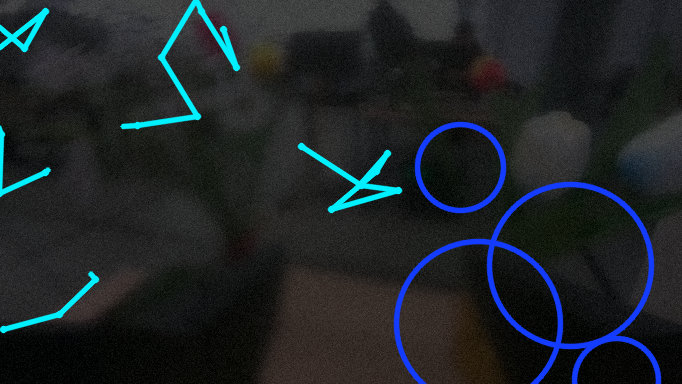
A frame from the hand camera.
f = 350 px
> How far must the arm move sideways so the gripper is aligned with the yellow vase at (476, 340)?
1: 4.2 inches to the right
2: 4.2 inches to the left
1
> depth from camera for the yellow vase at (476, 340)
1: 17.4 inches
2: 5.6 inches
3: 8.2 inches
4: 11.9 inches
4
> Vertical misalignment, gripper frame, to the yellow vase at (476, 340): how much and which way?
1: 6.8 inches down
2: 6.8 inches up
1
